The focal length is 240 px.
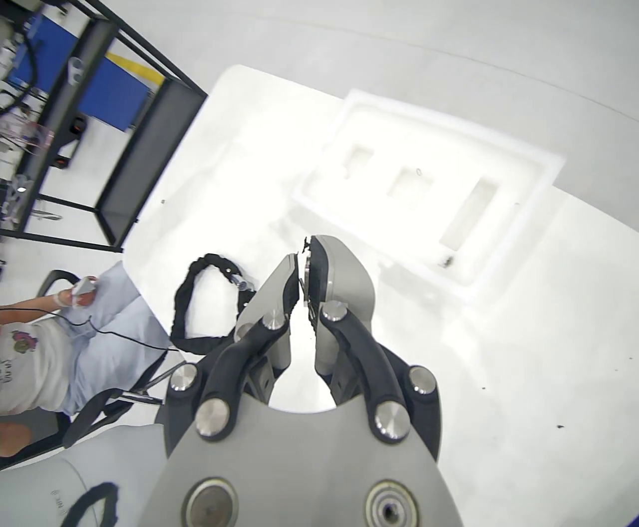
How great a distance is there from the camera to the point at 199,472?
0.049m

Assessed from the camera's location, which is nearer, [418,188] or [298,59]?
[418,188]

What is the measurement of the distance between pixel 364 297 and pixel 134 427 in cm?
63.2

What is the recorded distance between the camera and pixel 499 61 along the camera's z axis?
868 millimetres

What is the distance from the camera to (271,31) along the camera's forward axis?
142.2 centimetres

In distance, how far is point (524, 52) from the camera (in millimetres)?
830

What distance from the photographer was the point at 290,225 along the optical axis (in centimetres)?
44.1

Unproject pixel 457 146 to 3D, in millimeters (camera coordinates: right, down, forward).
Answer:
(201, -145, 312)

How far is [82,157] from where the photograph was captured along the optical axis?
7.415ft

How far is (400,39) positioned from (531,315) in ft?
4.460

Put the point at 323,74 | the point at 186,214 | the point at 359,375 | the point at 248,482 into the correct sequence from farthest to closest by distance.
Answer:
the point at 323,74, the point at 186,214, the point at 359,375, the point at 248,482

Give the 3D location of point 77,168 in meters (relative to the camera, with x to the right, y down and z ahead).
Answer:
(-2.377, -0.853, 2.273)

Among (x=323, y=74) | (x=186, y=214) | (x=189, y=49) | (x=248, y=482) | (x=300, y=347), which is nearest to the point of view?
(x=248, y=482)

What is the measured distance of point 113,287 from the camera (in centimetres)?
77.0

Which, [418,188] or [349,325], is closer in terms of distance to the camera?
[349,325]

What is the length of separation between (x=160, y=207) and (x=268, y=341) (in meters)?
0.655

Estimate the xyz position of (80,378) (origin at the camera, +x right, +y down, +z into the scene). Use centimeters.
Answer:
(-72.6, 39.8, 69.4)

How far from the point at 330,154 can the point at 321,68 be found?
3.835ft

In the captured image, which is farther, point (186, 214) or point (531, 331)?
point (186, 214)

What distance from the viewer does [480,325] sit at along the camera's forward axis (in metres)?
0.302

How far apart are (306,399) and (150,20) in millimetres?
3647

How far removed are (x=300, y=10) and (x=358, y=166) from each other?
1668mm

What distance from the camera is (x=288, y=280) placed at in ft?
0.355
